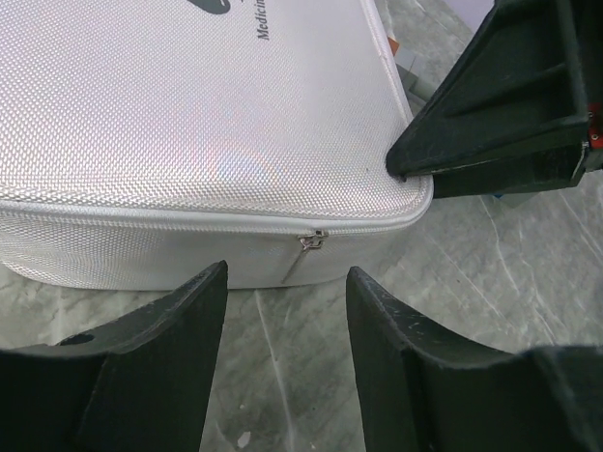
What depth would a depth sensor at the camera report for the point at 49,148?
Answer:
0.131 m
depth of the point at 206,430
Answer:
0.187 m
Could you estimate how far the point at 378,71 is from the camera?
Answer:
0.221 m
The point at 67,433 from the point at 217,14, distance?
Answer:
0.195 m
